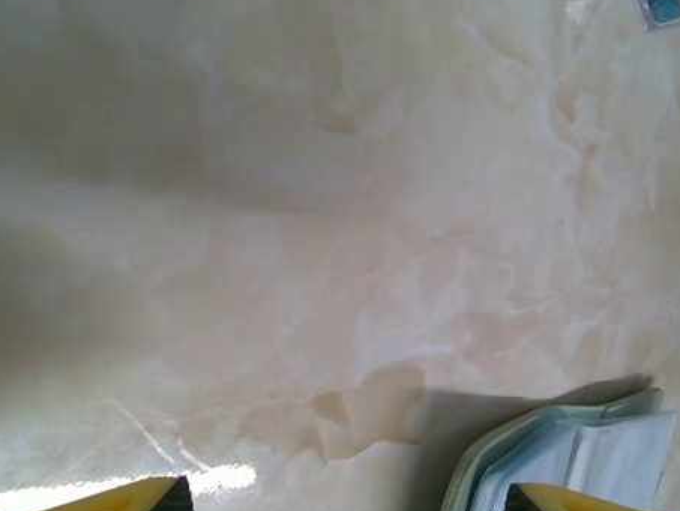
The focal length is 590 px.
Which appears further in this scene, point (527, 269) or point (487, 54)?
point (527, 269)

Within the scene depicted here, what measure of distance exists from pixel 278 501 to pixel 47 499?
5.7 centimetres

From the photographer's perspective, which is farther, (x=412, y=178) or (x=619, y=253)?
(x=619, y=253)

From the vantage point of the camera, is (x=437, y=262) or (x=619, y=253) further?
(x=619, y=253)

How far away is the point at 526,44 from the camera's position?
167 mm

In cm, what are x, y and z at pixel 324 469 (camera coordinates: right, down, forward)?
(-0.4, 5.7, 15.5)

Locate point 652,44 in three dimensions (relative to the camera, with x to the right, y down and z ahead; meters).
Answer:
(0.107, -0.072, 0.205)

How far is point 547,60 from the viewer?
0.570ft

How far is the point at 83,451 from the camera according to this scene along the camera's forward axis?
11.5cm

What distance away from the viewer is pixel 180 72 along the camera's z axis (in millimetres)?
112

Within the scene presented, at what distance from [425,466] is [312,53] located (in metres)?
0.12

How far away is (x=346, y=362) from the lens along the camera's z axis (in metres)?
0.15

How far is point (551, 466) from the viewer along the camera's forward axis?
199 mm

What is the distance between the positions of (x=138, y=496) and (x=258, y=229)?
0.06 meters

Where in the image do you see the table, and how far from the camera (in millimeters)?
(324, 154), 135 millimeters

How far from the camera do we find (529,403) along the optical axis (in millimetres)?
207

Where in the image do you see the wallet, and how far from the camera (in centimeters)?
[557,454], 20.1 centimeters

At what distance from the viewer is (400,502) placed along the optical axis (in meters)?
0.18

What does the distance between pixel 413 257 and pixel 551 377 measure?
0.297 feet
